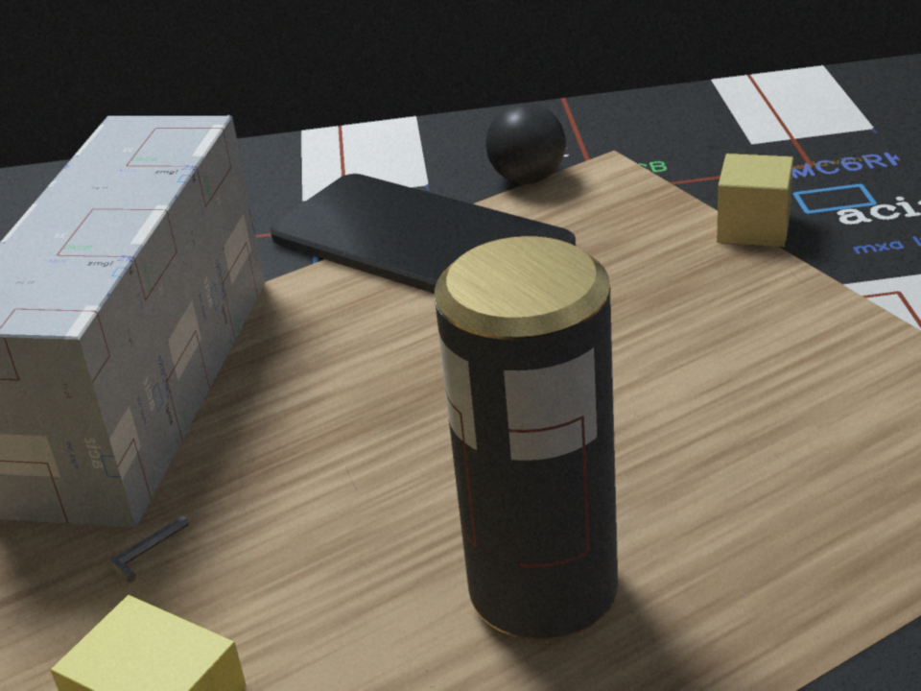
What's the camera depth reading for point <190, 567>?
Approx. 20.0 inches.
I'd like to know which is nearer the camera: the can at <532, 432> or the phone at <397, 228>.
The can.
Compute the depth of the block at <754, 200> in camera coordinates.
Approx. 25.4 inches.
Looking at this photo, what's the depth of point <510, 446>?
Approx. 16.2 inches.
What is the depth separation between point <562, 539> and point <570, 69>, the farther of the two?
Approx. 22.4 inches.
Distance from point <562, 539> to the block at <754, 200>?
Approx. 10.7 inches.
quick q: the ball at <526, 143> under 45 inches from the cam? (yes/no)
Yes.
